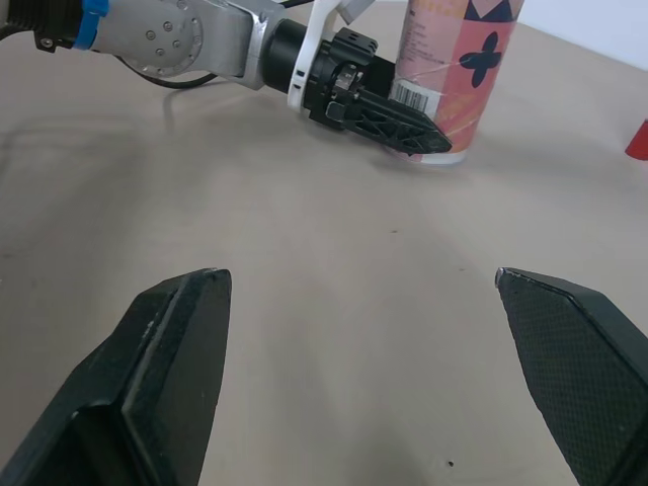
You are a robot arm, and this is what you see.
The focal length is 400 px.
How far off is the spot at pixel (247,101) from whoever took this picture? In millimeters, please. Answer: ~333 millimeters
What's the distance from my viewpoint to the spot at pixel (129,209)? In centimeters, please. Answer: ~22.0 centimeters
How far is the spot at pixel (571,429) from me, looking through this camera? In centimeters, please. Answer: ~7.1 centimeters
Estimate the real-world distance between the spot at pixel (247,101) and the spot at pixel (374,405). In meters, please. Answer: ~0.272 meters
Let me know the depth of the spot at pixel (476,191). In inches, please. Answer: ~10.5 inches
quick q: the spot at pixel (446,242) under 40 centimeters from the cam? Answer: yes
